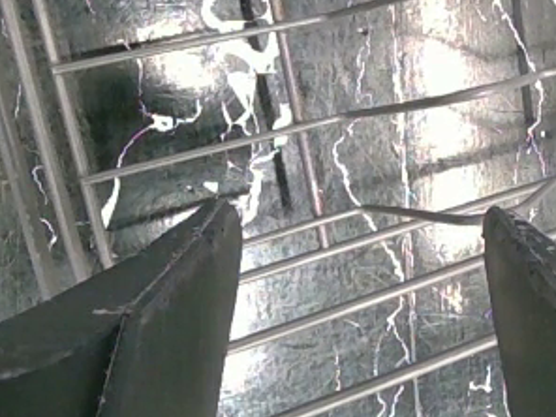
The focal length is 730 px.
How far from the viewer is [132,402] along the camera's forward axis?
9.0 cm

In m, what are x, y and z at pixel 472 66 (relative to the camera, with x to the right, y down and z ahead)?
(0.070, -0.051, 0.255)

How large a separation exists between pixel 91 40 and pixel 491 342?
182 millimetres

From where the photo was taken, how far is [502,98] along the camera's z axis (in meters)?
0.261

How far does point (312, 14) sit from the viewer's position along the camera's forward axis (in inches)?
9.21

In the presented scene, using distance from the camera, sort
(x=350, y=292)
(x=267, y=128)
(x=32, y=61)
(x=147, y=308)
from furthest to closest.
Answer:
1. (x=350, y=292)
2. (x=267, y=128)
3. (x=32, y=61)
4. (x=147, y=308)

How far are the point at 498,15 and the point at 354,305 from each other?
11.9 centimetres

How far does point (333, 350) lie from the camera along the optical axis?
0.264 m

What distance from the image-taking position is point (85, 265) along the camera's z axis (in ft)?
0.762

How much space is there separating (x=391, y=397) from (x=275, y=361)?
0.049 meters

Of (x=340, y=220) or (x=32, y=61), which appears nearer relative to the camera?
(x=32, y=61)

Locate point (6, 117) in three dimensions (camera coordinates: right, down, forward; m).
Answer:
(-0.076, -0.026, 0.216)

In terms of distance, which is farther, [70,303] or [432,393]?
[432,393]

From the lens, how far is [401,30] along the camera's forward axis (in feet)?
0.801

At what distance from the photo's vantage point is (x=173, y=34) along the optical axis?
22.4cm

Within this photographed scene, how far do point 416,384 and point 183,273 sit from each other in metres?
0.188

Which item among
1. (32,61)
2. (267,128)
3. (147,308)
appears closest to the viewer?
(147,308)

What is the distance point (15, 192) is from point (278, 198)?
79 mm

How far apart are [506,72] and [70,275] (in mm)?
163

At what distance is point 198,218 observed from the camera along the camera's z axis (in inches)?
5.47

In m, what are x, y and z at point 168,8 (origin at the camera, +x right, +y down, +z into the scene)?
(-0.033, -0.060, 0.221)

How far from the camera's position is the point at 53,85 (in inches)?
8.56

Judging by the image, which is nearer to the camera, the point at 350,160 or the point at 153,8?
the point at 153,8
